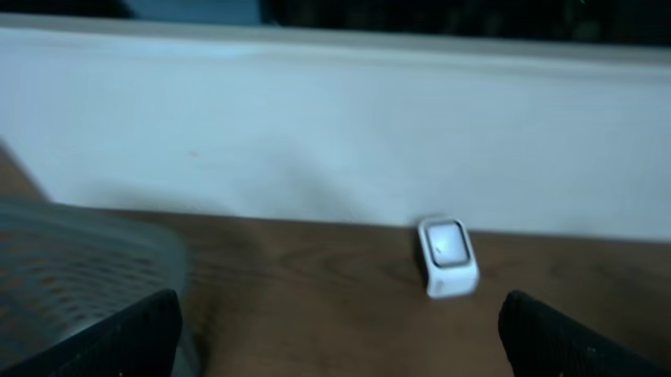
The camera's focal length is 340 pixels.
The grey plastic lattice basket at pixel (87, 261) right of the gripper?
no
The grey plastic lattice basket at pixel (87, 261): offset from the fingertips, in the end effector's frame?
30.4 cm left; 18.7 cm down; 25.7 cm forward
